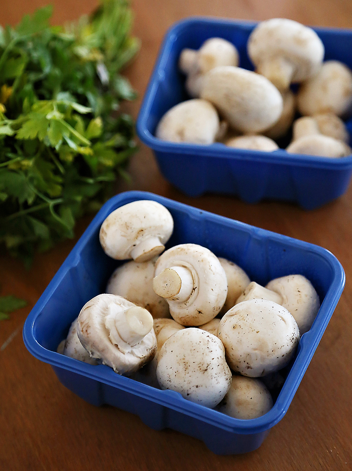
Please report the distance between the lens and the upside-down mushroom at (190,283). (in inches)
14.4 in.
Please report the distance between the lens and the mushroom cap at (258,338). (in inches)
13.2 in.
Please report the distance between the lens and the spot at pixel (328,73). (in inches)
18.8 in.
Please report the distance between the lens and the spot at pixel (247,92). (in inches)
17.2 in.
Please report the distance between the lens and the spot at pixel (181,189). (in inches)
18.7 in.
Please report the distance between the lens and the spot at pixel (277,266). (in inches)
15.3 in.
